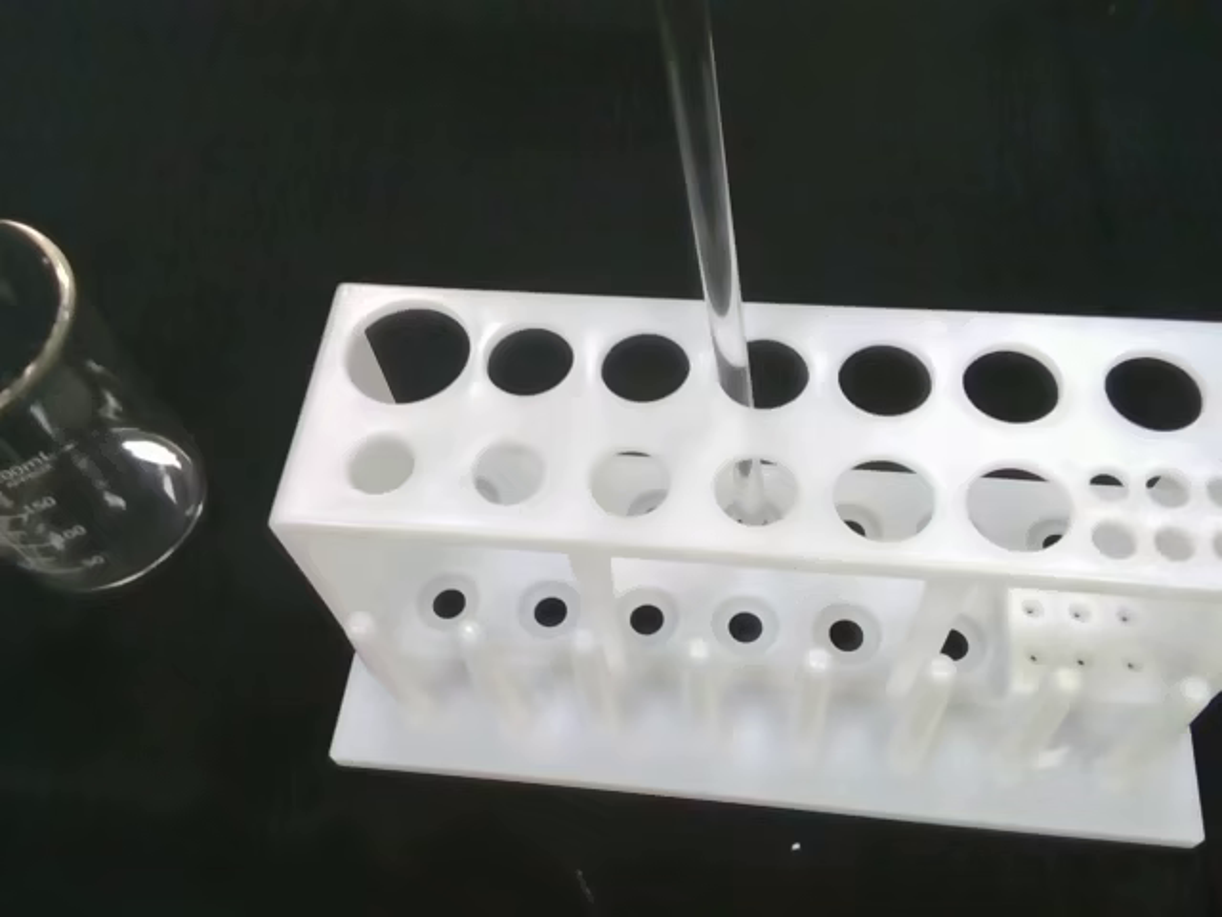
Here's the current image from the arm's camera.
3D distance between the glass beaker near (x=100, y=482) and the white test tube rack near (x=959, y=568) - 9.0 inches.
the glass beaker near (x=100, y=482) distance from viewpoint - 12.7 inches.
